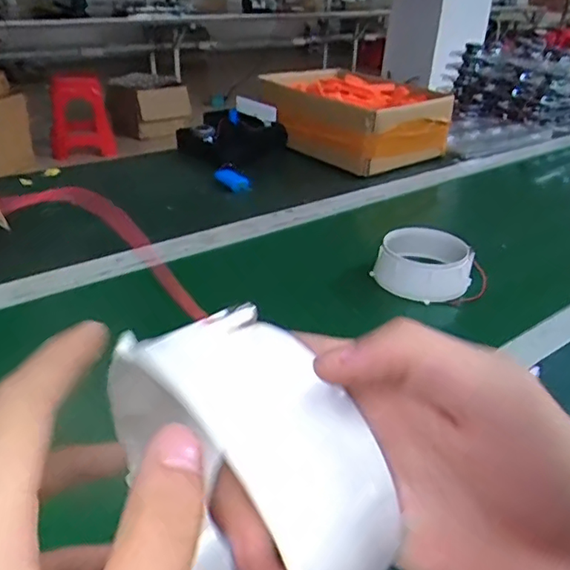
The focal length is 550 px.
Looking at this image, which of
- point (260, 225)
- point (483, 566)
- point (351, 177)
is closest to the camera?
point (483, 566)

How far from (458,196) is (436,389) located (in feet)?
3.888

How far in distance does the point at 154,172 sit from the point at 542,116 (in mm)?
1008

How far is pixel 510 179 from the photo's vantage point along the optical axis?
1.223m

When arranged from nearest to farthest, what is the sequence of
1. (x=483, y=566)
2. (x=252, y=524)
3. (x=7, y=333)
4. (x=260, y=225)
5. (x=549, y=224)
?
(x=252, y=524) → (x=483, y=566) → (x=7, y=333) → (x=260, y=225) → (x=549, y=224)

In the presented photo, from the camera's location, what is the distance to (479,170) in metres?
1.217

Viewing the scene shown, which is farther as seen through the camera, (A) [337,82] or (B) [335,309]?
(A) [337,82]

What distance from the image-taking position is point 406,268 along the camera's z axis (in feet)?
2.312

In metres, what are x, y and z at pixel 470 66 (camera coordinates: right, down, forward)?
(0.495, -0.585, 1.483)

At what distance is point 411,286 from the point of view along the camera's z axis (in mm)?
702

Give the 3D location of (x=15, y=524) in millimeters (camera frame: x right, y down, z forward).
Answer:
(-61, 54, 125)

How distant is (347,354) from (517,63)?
1.539 meters

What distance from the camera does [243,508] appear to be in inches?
5.90

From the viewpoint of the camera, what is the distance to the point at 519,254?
1.293 m

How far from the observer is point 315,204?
0.964 metres

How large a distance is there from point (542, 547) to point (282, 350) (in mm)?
104

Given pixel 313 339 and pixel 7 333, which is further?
pixel 7 333

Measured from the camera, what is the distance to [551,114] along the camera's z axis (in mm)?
1435

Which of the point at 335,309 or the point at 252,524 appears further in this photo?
the point at 335,309

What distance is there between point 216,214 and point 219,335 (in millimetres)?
962

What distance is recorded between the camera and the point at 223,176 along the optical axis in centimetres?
97.7

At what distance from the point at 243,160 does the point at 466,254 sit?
585 mm

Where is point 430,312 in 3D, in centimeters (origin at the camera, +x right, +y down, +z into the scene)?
(18.9, 3.6, 71.7)
